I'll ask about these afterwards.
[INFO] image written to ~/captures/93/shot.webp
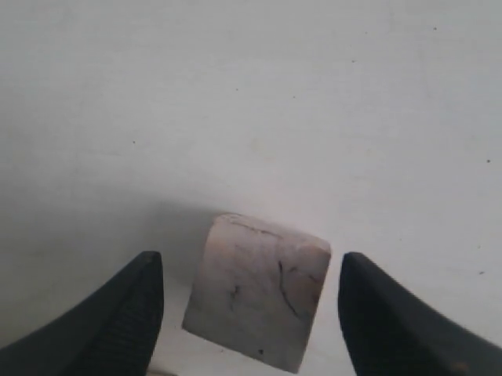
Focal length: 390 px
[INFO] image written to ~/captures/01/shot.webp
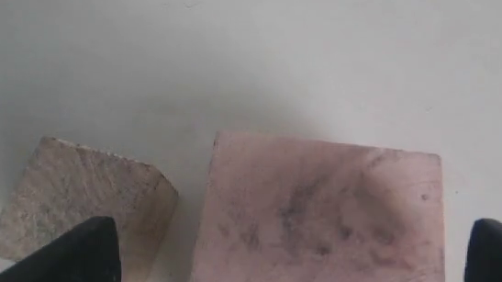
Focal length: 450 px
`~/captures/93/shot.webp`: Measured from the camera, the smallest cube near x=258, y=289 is 4.7 inches away.
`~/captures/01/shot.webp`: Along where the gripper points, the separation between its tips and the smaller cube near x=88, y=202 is 2.3 inches.
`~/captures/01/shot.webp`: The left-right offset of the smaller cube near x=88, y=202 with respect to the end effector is 3.2 inches to the left.
